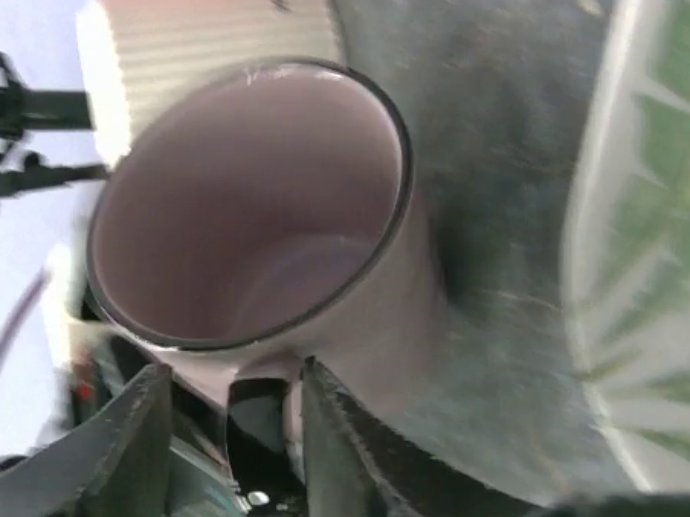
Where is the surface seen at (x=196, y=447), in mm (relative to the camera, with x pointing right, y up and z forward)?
(-48, -61, 204)

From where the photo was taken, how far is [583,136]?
161 millimetres

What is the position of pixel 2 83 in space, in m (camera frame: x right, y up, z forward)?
(-0.295, 0.153, 0.541)

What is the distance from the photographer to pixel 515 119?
0.597 feet

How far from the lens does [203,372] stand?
6.36 inches

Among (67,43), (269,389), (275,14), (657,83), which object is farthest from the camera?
(67,43)

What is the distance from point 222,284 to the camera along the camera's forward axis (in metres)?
0.200

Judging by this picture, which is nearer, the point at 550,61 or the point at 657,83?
the point at 657,83

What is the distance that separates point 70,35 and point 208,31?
59.8 cm

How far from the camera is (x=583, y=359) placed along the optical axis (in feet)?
0.460

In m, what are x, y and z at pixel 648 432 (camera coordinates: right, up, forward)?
(0.057, -0.034, 0.134)

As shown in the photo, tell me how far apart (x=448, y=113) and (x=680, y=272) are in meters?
0.094

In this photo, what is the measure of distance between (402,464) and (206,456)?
12.7 cm

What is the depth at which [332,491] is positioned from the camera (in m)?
0.100

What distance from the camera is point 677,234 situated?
134 millimetres

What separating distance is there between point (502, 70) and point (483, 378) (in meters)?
0.092

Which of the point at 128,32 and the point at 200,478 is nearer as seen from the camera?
the point at 200,478

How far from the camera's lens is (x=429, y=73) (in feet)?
0.711

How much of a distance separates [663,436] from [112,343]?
0.593 ft

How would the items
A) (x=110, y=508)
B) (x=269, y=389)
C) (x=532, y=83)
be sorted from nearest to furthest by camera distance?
(x=110, y=508) < (x=269, y=389) < (x=532, y=83)

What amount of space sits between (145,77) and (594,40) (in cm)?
15.6

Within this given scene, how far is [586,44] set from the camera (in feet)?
0.513

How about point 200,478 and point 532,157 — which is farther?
point 200,478
